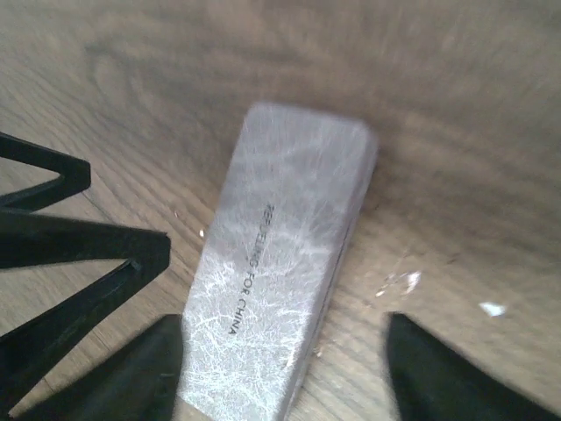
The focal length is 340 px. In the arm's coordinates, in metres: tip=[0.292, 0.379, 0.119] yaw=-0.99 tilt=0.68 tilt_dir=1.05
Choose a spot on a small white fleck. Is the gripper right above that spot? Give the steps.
Small white fleck: at (493, 309)
Where the gripper would land: (345, 300)
Offset right in the image ≈ 0.070 m
Offset up in the image ≈ -0.001 m
Image right, in the arm's axes = (cos(yaw), sin(yaw)) = (cos(-0.99), sin(-0.99)) = (0.549, -0.836)
Image up, in the arm's axes = (-sin(yaw), cos(yaw)) = (0.836, 0.549)
Move = offset right × image right + offset up × image up = 0.070 × (0.549, -0.836) + (-0.001) × (0.836, 0.549) = (0.038, -0.059) m
New position = tip + move = (0.292, 0.379) + (0.038, -0.059) = (0.330, 0.320) m
Length of the move = √(0.038² + (-0.059)²) = 0.070 m
Lined up (within 0.02 m)? 0.070 ≥ 0.02, so no
